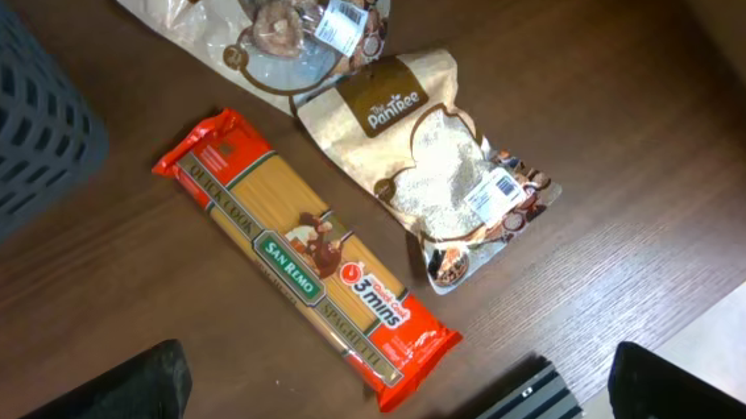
Query: How far forward until the jaws are level with the red spaghetti packet near (371,318)? Measure in cm. A rough figure will do. Write numbers in words.
Result: twenty-four centimetres
Query: In this wrist-cam shot, is the red spaghetti packet near (371,318) on the left or the right side of the fingers?
Result: left
